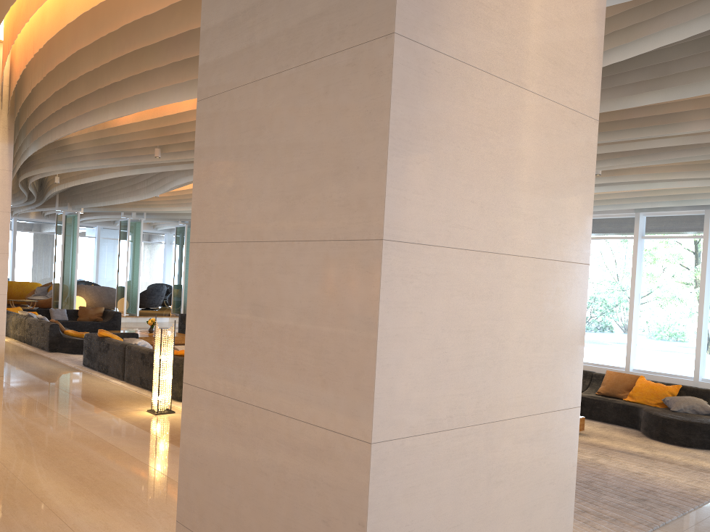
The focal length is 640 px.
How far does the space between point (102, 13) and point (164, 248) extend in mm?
24721

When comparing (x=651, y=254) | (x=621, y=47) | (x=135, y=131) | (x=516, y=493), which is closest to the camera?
(x=516, y=493)

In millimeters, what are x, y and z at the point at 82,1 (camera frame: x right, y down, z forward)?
(-2346, -2272, 5764)

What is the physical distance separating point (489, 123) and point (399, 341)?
861mm

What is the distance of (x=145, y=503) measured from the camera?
15.7ft

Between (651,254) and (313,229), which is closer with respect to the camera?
(313,229)

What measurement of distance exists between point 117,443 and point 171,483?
1.44m

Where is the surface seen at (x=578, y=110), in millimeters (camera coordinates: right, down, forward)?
(930, -647, 2676)

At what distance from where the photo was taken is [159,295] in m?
25.3

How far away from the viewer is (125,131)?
1021cm

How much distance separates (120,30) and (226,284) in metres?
4.65

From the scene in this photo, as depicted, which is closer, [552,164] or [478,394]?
[478,394]

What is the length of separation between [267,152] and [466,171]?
0.76 m

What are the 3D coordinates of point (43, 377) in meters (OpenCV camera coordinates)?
(-4.81, 1.73, 10.06)

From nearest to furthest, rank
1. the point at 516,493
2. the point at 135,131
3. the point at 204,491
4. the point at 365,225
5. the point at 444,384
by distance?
the point at 365,225 < the point at 444,384 < the point at 516,493 < the point at 204,491 < the point at 135,131

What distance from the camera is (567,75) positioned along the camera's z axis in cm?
261

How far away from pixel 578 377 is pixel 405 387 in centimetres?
108

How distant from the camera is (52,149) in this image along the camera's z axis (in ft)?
39.6

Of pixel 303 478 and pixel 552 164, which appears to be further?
pixel 552 164

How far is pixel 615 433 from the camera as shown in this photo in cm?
788

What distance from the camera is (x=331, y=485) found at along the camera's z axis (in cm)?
207

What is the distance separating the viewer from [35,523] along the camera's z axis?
14.2ft

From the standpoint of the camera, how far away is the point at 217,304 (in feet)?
8.81
